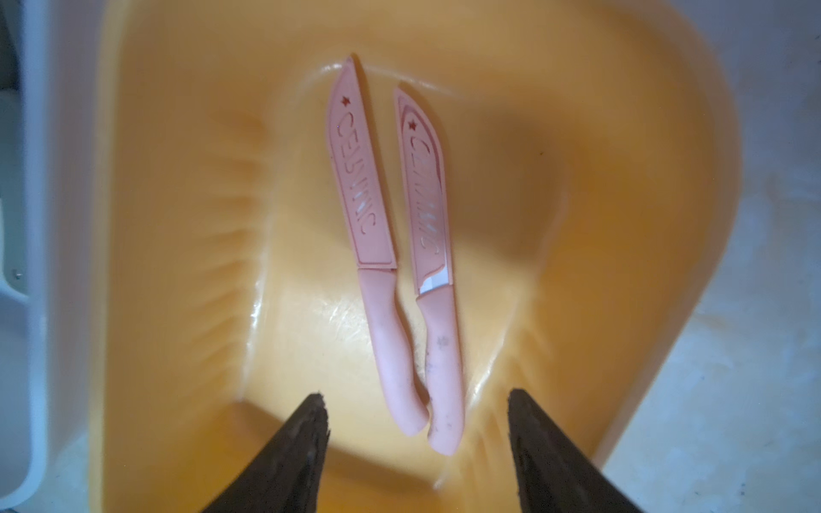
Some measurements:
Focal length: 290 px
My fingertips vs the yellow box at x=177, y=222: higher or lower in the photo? Lower.
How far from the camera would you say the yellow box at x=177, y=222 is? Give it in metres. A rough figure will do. Around 0.11 metres.
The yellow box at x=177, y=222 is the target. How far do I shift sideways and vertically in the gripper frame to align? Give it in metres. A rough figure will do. 0.09 metres to the left, 0.05 metres up.
